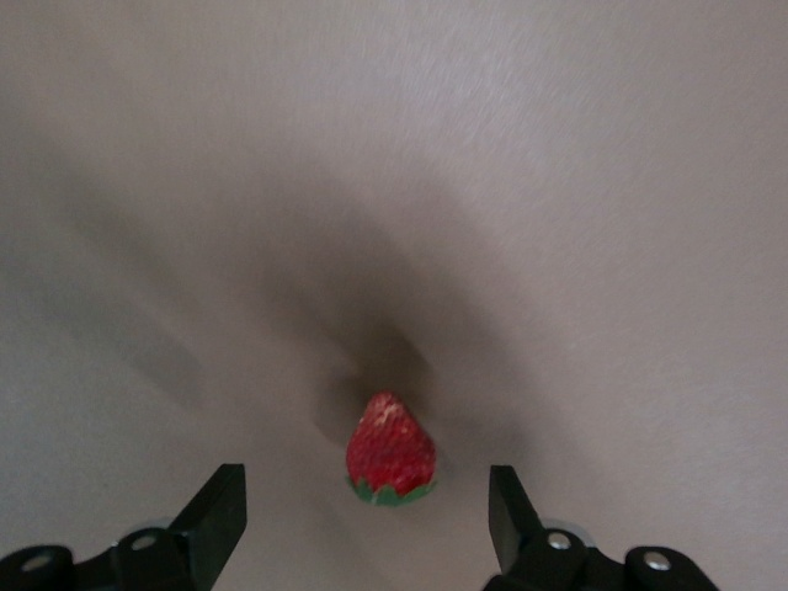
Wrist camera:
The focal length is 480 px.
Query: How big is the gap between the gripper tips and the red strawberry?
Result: 1.9 centimetres, roughly.
